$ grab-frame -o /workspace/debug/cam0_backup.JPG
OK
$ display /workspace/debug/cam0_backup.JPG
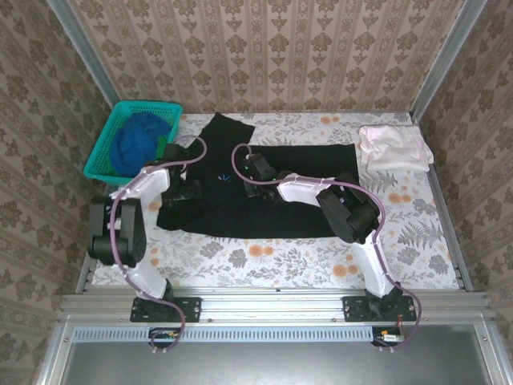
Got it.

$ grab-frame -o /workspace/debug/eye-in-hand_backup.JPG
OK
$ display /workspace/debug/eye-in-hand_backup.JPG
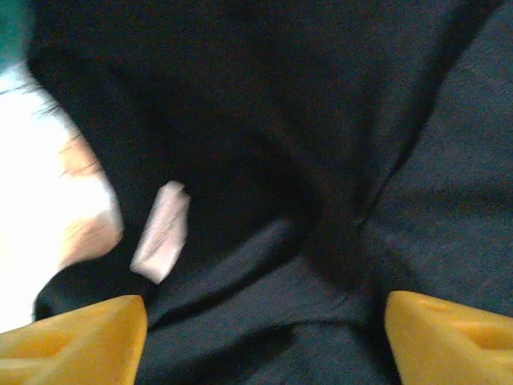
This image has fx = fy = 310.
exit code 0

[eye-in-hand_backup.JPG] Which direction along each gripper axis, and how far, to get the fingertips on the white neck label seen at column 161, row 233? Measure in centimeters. left: 4.2; up: 0.1; forward: 3.9
